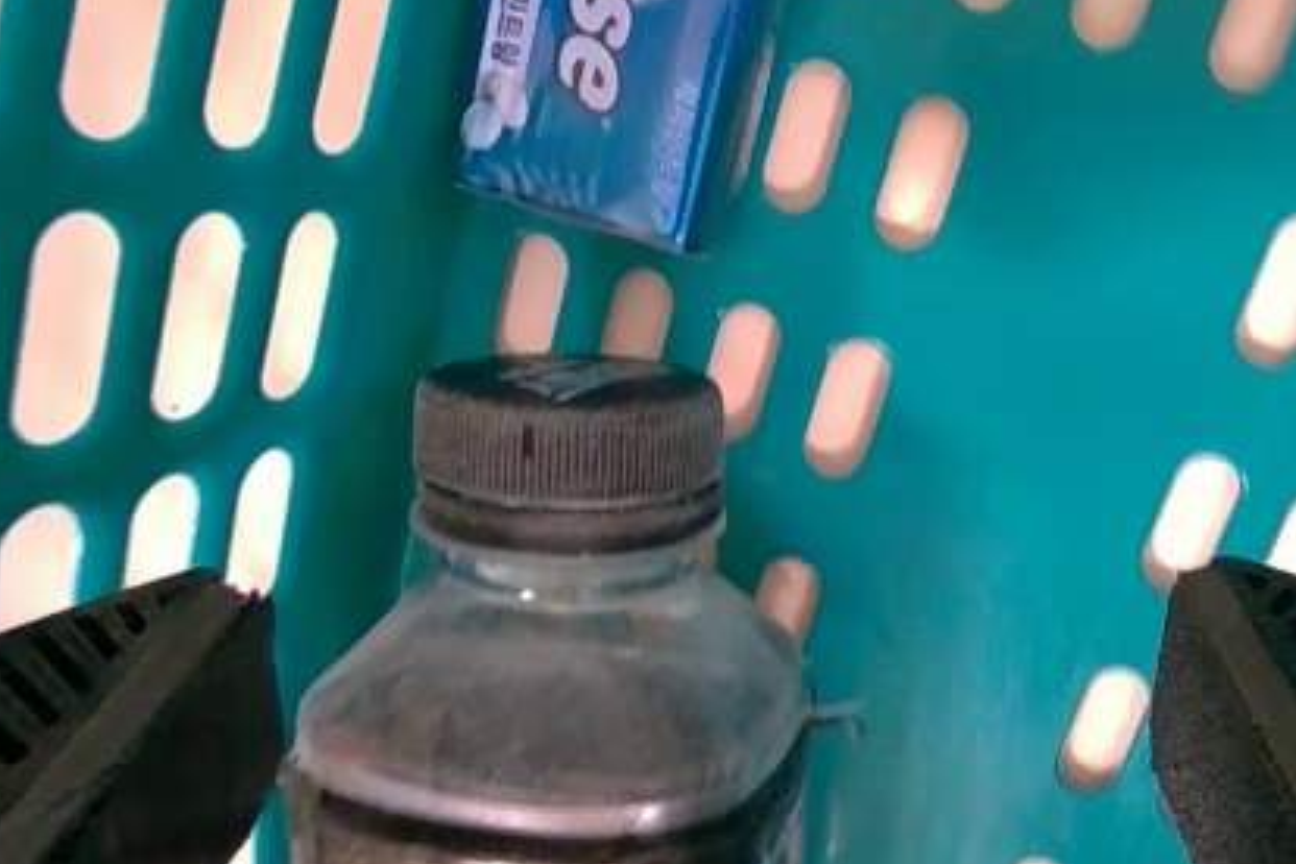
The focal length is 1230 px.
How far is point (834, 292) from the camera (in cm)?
18.7
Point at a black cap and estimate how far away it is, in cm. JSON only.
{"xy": [540, 452], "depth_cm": 14.3}
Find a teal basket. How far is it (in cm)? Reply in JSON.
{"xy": [1278, 154], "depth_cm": 17.2}
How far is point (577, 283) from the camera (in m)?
0.193
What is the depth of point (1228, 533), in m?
0.188
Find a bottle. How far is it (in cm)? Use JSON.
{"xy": [546, 771], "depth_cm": 14.4}
